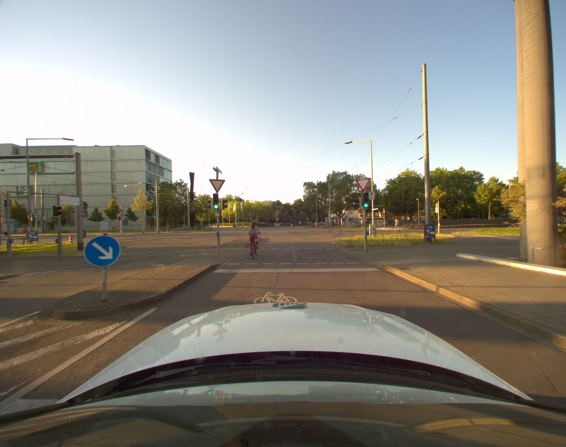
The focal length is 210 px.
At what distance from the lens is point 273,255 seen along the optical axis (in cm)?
1040

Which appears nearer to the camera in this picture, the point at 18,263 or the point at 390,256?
the point at 390,256

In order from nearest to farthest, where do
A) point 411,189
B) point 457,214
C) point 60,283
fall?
point 60,283
point 411,189
point 457,214

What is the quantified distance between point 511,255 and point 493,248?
2.69 meters

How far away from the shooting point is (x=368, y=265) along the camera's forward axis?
307 inches

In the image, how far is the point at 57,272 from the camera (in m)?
8.20

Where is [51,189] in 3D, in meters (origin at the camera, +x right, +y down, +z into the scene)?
(-73.36, -10.12, 65.89)

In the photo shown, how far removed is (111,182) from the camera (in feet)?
217

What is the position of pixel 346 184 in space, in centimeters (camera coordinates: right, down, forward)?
(1729, -1090, 6116)

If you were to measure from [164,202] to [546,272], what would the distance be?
66.8 m

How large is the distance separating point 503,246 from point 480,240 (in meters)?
3.54

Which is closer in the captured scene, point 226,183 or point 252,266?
point 252,266

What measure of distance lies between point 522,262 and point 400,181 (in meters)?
65.7

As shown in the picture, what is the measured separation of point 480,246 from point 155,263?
1601 cm

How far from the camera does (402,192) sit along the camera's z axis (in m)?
55.5

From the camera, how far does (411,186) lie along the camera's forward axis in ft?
183

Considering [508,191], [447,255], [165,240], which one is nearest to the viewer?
[508,191]

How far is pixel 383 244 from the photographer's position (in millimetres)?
13551

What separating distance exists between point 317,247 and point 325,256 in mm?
3004

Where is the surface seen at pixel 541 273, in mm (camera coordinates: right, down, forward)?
(6553, 1300, 5458)

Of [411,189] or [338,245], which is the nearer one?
[338,245]

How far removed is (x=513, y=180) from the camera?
7.57 metres

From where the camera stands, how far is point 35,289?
574cm
